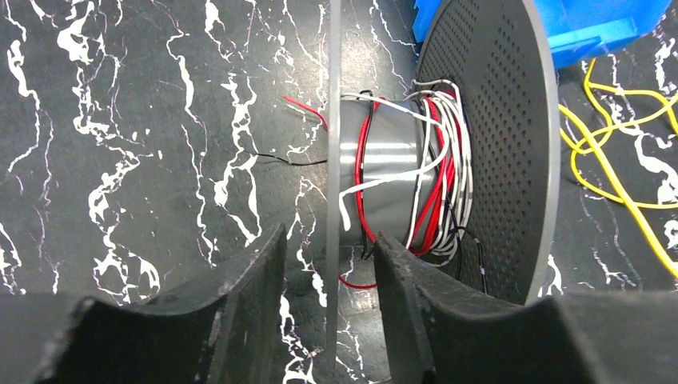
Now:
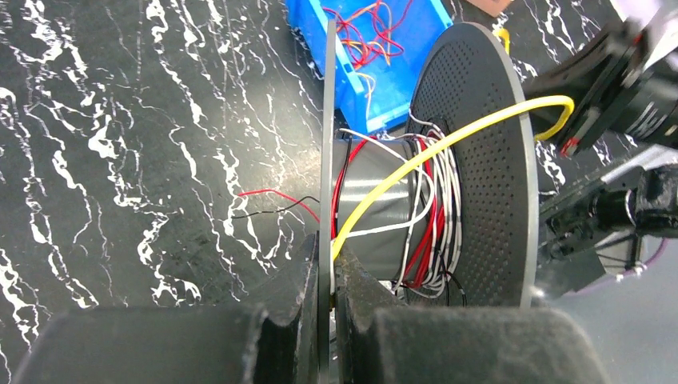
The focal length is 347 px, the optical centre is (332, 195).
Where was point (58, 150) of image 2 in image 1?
[18, 39]
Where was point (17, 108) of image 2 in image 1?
out of view
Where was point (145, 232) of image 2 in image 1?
[104, 176]
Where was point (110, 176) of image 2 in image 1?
[76, 88]
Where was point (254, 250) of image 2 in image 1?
[251, 236]
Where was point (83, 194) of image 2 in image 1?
[35, 107]
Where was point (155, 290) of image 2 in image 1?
[99, 263]
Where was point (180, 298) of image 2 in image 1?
[130, 283]
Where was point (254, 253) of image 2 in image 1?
[250, 239]
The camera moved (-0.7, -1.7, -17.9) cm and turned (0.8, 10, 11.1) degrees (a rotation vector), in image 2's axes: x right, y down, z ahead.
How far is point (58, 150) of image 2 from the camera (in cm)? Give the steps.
Same point in image 1: (18, 39)
Lens distortion: small
Corrected for the turn = (18, 39) rotated by (-0.8, -10, -11.1) degrees = (-144, 95)
Disparity in x = -144 − 58 = -202 px
Pixels from centre = -144 − 332 = -476 px
Depth = (focal length × move right − pixels from centre × move ahead) ÷ disparity = (347 × (-0.7) − (-476) × (-17.9)) ÷ (-202) = (-242.9 − 8520.4) ÷ (-202) = -8763.3 ÷ (-202) = 43.4 cm
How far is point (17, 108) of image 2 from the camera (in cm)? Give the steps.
Same point in image 1: out of view, so can't triangulate
Estimated depth ≈ 43.1 cm
